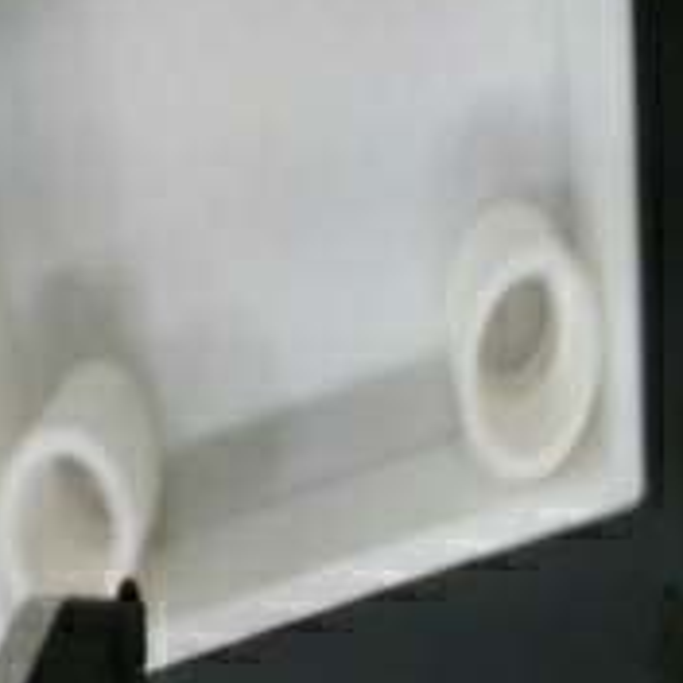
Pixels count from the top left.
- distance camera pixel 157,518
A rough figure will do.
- 181 mm
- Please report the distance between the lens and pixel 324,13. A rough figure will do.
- 155 mm
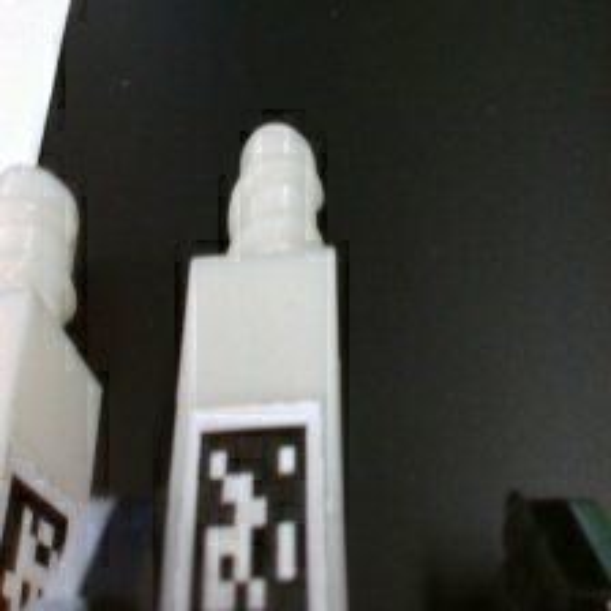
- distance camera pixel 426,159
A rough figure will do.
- 128 mm
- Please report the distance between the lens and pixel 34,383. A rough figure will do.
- 89 mm
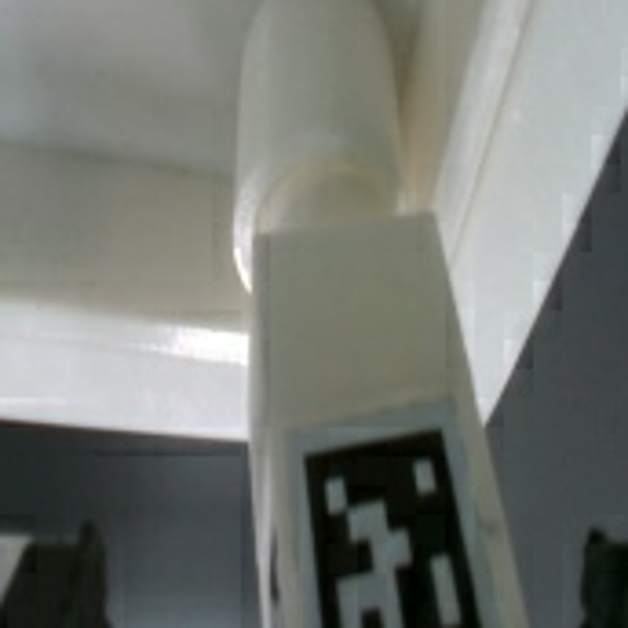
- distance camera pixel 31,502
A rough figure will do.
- 217 mm
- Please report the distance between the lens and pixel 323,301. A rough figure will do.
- 85 mm
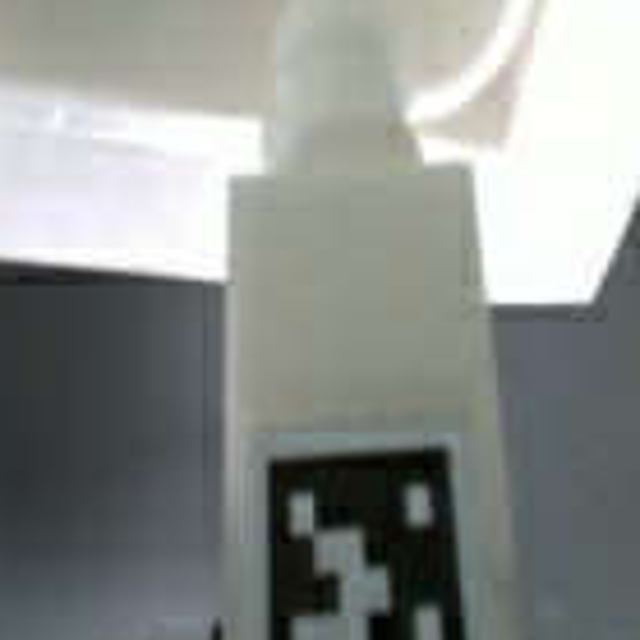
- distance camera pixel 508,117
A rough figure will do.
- 128 mm
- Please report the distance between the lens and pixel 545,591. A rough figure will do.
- 287 mm
